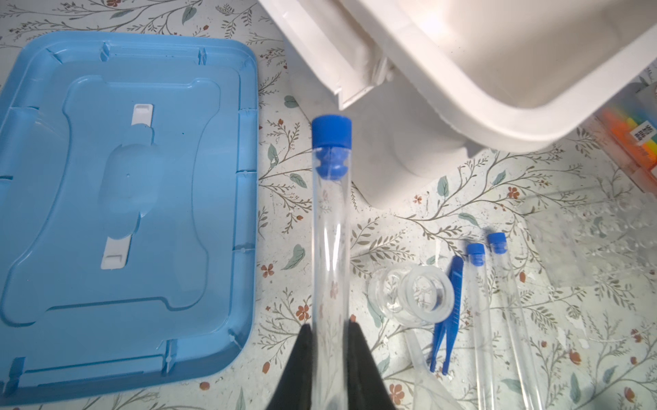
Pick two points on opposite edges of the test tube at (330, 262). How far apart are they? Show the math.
Physical span ≈ 1.4 cm
Edges: (313, 262), (349, 262)
Apparent span = 349 − 313 = 36 px
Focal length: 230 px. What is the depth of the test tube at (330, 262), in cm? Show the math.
Depth = focal length × physical span / apparent span = 230 × 1.4 / 36 = 8.9 cm
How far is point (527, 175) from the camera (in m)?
0.293
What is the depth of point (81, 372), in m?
0.177
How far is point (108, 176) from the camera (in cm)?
22.6
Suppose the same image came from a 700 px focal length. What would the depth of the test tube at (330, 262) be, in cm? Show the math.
Depth = focal length × physical span / apparent span = 700 × 1.4 / 36 = 27.2 cm
